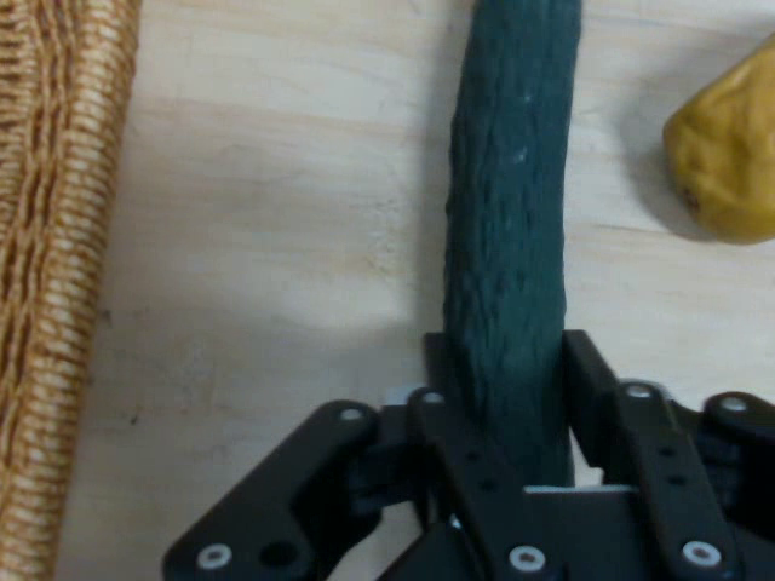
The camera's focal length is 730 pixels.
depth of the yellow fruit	21 centimeters
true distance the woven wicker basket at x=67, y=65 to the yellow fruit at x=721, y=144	19 centimeters
